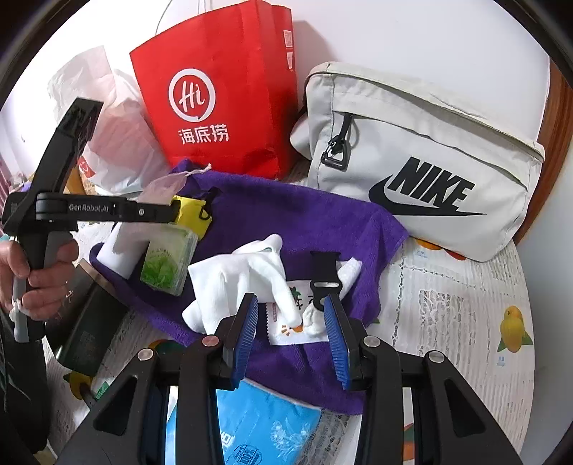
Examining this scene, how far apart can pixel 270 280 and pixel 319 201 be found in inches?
4.96

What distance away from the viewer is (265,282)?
171mm

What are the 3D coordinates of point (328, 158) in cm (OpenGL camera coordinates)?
(4.2, 9.6, -23.3)

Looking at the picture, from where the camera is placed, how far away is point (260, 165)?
302 millimetres

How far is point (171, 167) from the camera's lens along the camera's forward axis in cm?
37.6

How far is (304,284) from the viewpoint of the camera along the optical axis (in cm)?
21.1

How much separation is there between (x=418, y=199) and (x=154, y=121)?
406 millimetres

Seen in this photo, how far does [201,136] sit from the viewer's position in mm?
282

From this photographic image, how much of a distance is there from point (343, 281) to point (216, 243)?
156 mm

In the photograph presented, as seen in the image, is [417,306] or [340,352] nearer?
[340,352]

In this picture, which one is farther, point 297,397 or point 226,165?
point 226,165

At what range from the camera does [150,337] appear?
186mm

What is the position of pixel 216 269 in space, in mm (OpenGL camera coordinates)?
(-56, -20, -158)

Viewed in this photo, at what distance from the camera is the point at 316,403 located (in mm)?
120

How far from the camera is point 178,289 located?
20.2 cm

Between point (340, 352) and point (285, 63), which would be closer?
point (340, 352)

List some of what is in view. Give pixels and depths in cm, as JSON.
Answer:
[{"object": "purple towel", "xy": [304, 218], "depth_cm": 26.8}, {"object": "red bag", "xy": [229, 107], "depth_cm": 23.9}, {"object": "fruit-print tablecloth", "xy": [466, 315], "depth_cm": 17.6}]

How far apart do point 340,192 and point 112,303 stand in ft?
0.971
